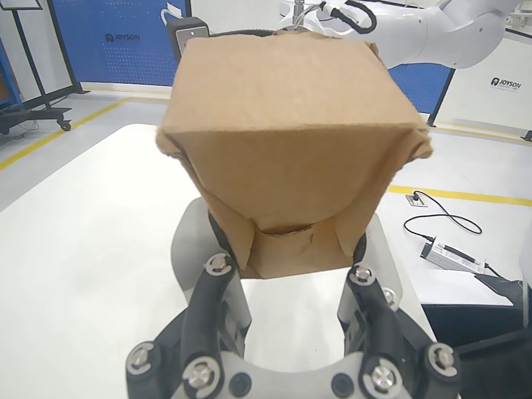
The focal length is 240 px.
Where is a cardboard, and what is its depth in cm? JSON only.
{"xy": [292, 132], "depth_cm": 5.8}
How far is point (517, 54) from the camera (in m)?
2.437
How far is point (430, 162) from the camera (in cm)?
212.9
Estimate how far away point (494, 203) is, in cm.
170.1
